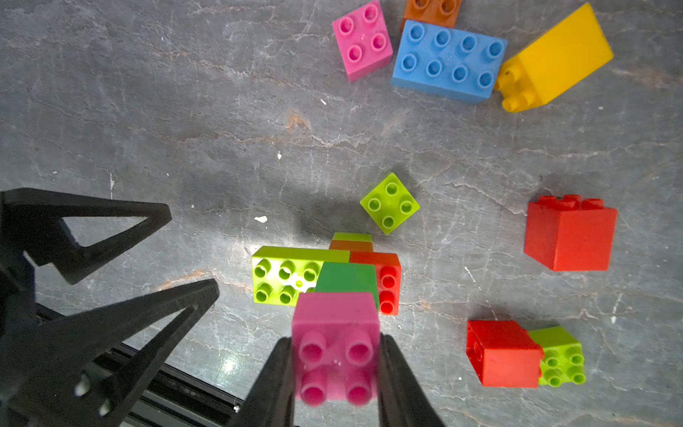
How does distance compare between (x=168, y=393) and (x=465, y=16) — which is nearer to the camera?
(x=465, y=16)

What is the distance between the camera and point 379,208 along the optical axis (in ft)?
0.57

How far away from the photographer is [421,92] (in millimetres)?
174

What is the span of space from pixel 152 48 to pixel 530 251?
1.084 feet

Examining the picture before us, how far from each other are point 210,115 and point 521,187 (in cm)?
25.0

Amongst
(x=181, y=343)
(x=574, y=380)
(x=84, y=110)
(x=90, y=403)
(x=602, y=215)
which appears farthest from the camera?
(x=181, y=343)

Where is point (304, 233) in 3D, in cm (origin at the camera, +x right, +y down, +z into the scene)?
(-2.6, 1.7, 20.8)

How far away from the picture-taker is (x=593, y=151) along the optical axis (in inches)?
6.64

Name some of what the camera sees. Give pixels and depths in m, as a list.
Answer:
- table (148, 93): 0.199 m
- blue brick (446, 58): 0.151 m
- pink brick (334, 314): 0.087 m

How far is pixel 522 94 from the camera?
14.4 cm

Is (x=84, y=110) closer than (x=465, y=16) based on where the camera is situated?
No

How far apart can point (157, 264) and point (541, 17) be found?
0.36 m

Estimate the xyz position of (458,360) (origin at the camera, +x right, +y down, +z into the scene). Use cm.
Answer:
(11.2, 12.5, 21.6)

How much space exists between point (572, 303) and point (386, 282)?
17.0 centimetres

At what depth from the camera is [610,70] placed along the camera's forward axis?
15.8 centimetres

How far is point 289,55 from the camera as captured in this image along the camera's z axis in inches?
7.07

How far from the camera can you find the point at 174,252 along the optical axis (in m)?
0.23

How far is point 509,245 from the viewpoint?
0.19m
